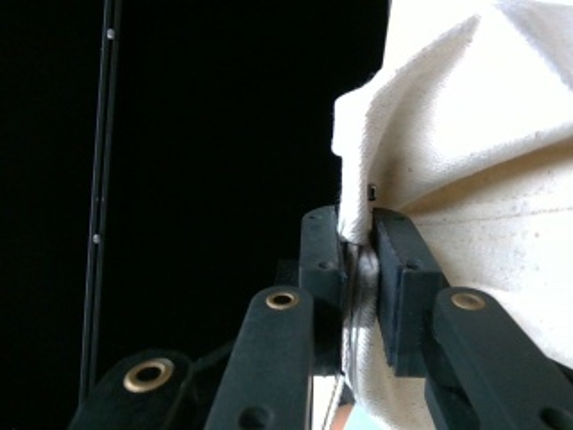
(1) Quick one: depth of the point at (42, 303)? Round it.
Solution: Somewhere near 42 inches.
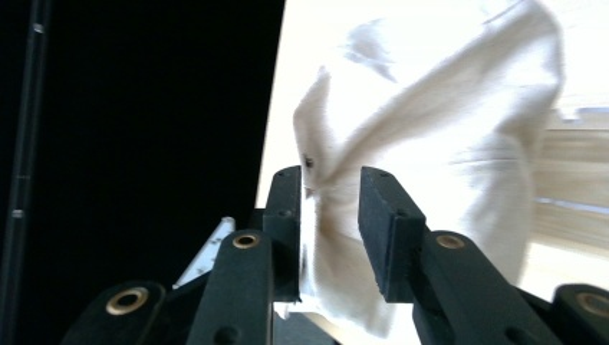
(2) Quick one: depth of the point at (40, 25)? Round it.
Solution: Somewhere near 34 inches.
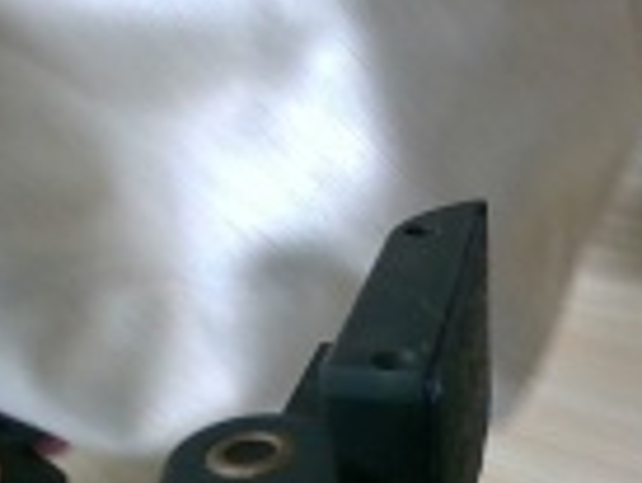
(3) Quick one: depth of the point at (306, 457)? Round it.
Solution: Somewhere near 3 inches.
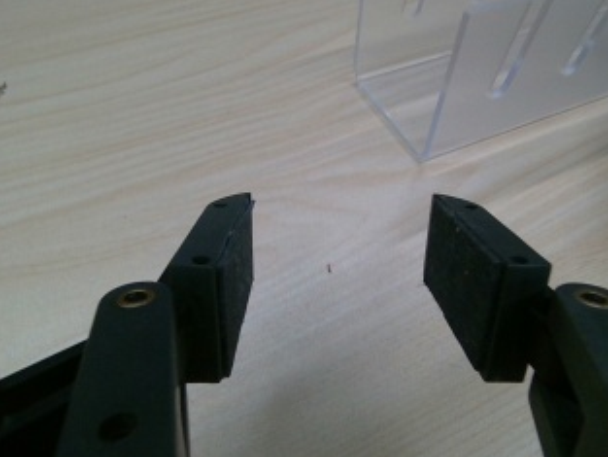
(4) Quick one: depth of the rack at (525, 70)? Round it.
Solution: Somewhere near 7 inches.
